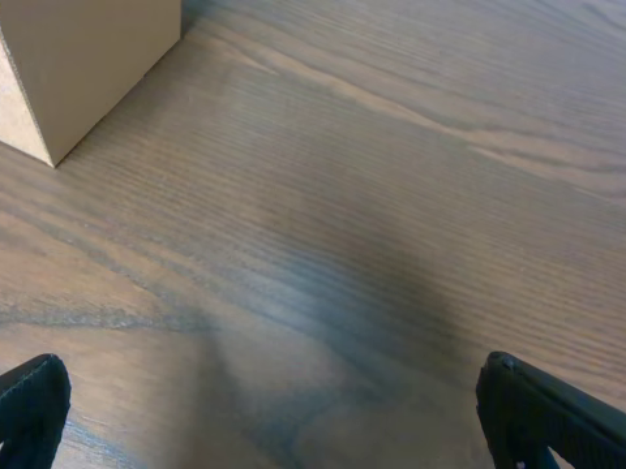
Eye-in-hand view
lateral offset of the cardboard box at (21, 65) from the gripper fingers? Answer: 4.0 in to the left
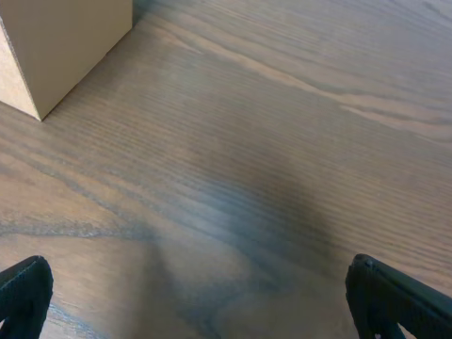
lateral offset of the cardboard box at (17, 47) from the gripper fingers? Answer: 4.0 in to the left
